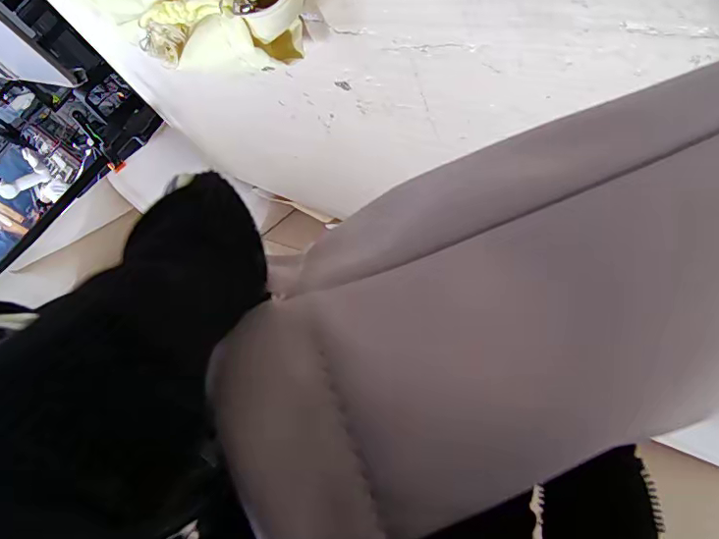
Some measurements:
### Tell me how far into the scene the spot at pixel (356, 282) sits, measured from the camera.
approx. 9.4 cm

### Give me the difference in range between the spot at pixel (154, 96) and the spot at pixel (544, 9), the first being farther.
approx. 63.1 cm

### What depth does the camera see the spot at pixel (248, 163) at?
approx. 83.8 cm

